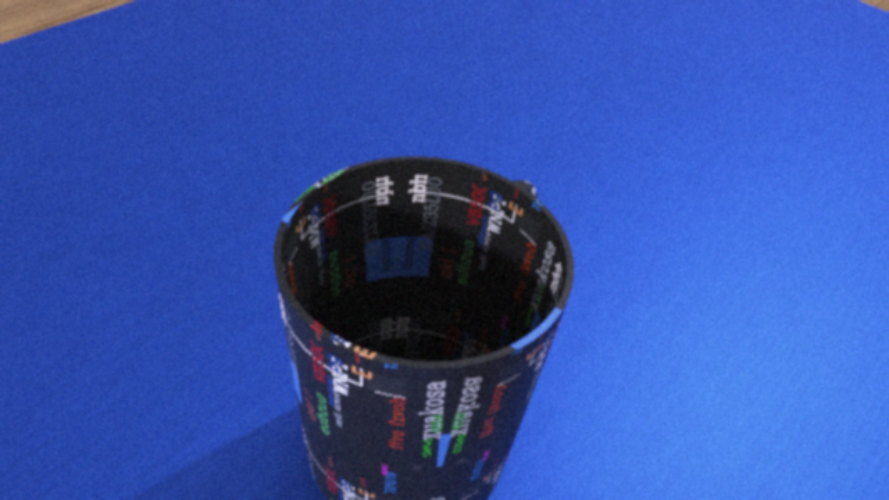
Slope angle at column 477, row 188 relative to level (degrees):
88
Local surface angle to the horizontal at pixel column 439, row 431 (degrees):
87
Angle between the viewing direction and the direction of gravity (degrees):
46
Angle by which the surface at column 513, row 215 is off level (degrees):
88
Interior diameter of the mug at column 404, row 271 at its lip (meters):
0.093
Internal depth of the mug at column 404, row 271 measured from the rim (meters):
0.116
